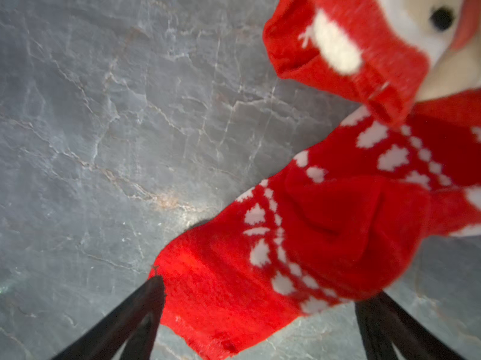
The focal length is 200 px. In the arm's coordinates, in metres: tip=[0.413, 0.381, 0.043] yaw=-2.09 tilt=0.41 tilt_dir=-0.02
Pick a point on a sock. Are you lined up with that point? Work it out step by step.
Sock: at (284, 245)
Going straight down, the gripper lands at: (261, 277)
Offset right in the image ≈ 0.012 m
Offset up in the image ≈ 0.018 m
Image right, in the arm's axes = (cos(yaw), sin(yaw)) = (cos(-2.09), sin(-2.09)) = (-0.496, -0.868)
Image up, in the arm's axes = (-sin(yaw), cos(yaw)) = (0.868, -0.496)
Move = offset right × image right + offset up × image up = 0.012 × (-0.496, -0.868) + 0.018 × (0.868, -0.496) = (0.010, -0.019) m
Target = tip + move = (0.413, 0.381) + (0.010, -0.019) = (0.423, 0.362) m
Distance to move = √(0.010² + (-0.019)²) = 0.021 m
Lined up (within 0.02 m)? 0.021 ≥ 0.02, so no
